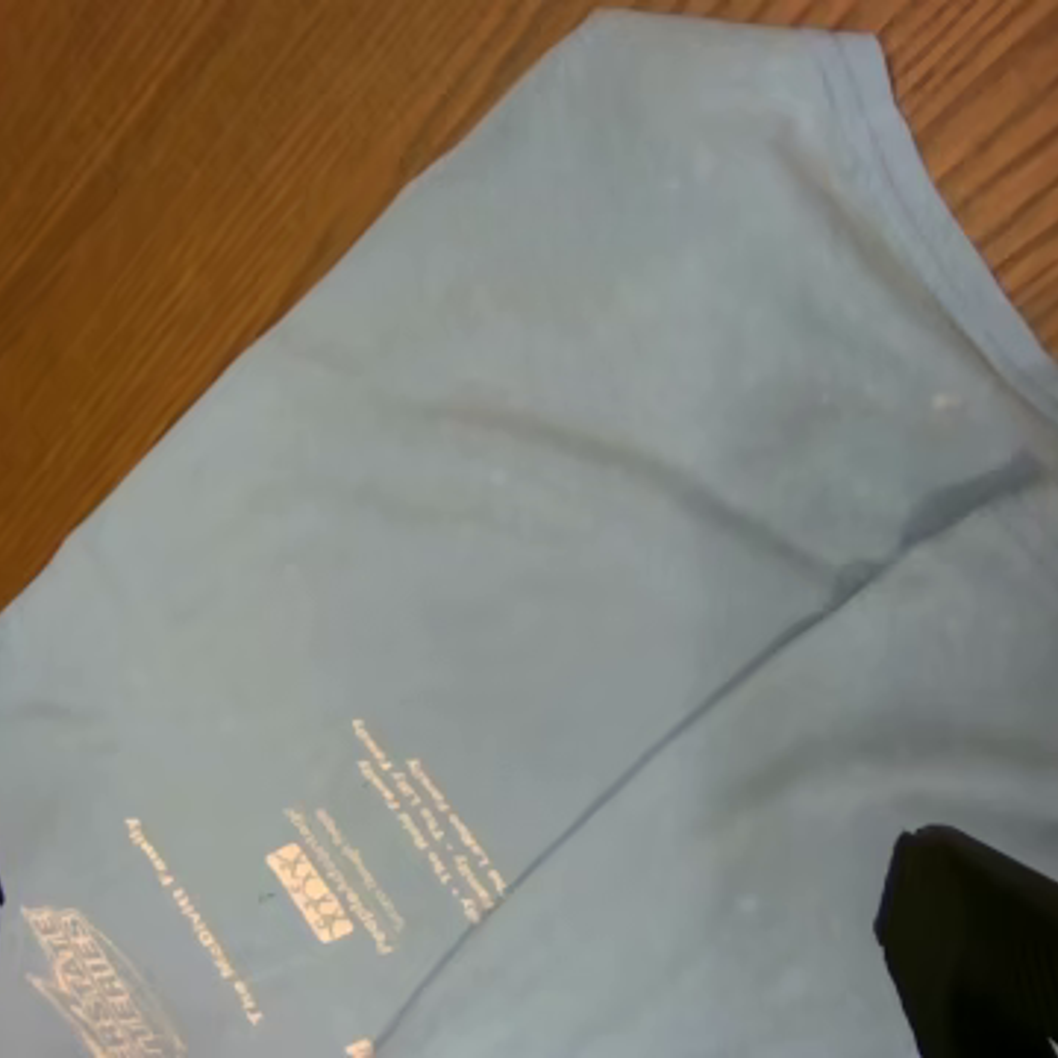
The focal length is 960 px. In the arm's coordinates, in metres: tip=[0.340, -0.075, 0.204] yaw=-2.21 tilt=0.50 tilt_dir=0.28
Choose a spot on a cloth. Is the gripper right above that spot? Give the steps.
Cloth: pixel (645, 571)
Spot straight below the gripper: (719, 555)
Error right in the image ≈ -0.022 m
Error up in the image ≈ -0.007 m
Image right, in the arm's axes = (cos(yaw), sin(yaw)) = (cos(-2.21), sin(-2.21)) = (-0.597, -0.803)
Image up, in the arm's axes = (-sin(yaw), cos(yaw)) = (0.803, -0.597)
Move = error right * image right + error up * image up = -0.022 * (-0.597, -0.803) + (-0.007) * (0.803, -0.597) = (0.008, 0.022) m
Goal = tip + move = (0.340, -0.075) + (0.008, 0.022) = (0.348, -0.053) m
Length of the move = sqrt(0.008^2 + 0.022^2) = 0.023 m
Lined up (within 0.02 m)? 0.023 >= 0.02, so no
